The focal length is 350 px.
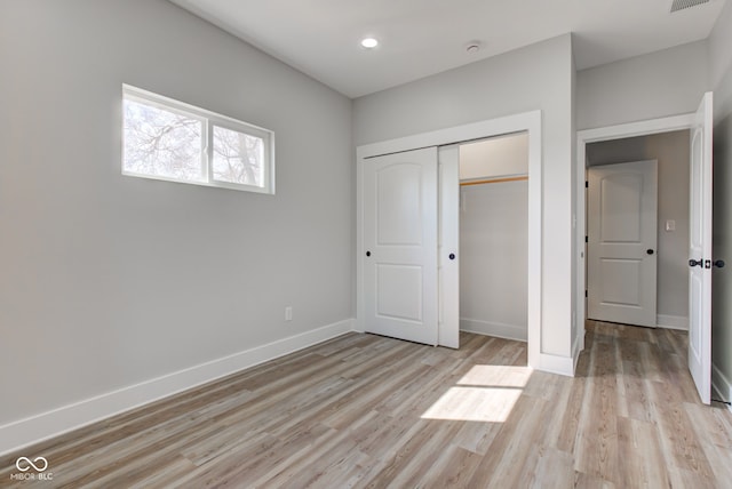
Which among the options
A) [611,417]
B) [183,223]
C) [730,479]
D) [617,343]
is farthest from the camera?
[617,343]

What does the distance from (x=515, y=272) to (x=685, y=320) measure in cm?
229

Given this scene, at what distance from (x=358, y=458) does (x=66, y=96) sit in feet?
8.55

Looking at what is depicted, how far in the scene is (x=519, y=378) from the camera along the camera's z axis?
2781 mm

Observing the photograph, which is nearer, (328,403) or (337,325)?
(328,403)

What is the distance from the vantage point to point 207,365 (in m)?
2.71

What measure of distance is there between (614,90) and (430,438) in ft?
11.6

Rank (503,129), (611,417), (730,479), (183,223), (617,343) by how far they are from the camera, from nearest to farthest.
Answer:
(730,479) < (611,417) < (183,223) < (503,129) < (617,343)

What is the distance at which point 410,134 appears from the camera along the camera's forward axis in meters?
3.76

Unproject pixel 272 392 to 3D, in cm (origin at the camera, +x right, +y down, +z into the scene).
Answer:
(-68, 108, 253)

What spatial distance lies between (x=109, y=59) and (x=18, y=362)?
1839 mm

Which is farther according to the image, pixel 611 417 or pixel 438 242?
pixel 438 242

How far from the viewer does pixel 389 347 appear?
11.7ft

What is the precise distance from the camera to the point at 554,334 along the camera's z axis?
291 centimetres

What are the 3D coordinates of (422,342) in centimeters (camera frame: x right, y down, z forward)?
(61, 105, 370)

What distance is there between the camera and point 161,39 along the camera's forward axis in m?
2.43

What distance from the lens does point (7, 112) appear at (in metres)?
1.81

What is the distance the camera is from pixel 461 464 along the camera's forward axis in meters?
1.72

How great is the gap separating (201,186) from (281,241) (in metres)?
0.91

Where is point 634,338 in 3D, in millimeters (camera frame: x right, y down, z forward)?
(2993, 1053, 3859)

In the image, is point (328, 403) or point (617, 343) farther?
point (617, 343)

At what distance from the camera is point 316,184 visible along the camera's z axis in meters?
3.73

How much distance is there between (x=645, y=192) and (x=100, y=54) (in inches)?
222
